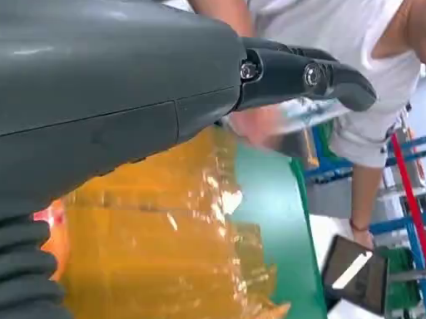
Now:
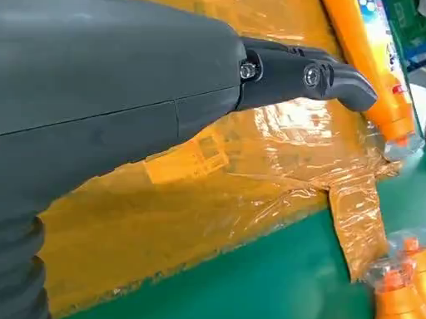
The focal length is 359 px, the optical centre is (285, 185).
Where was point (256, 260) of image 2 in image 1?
out of view
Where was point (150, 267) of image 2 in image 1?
out of view
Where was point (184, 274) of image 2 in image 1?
out of view
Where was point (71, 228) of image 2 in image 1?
out of view
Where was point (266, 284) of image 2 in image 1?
out of view
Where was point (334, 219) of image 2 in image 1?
out of view
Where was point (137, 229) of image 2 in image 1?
out of view
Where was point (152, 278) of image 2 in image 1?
out of view
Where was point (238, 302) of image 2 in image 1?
out of view
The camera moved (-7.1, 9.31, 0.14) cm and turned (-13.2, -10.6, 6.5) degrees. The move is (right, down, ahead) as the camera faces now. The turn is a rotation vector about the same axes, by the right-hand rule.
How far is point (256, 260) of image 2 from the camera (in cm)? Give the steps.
Match in image 1: out of view, so can't triangulate
Depth ≈ 32.9 cm
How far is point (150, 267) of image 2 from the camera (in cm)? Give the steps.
Match in image 1: out of view, so can't triangulate
Depth ≈ 24.9 cm
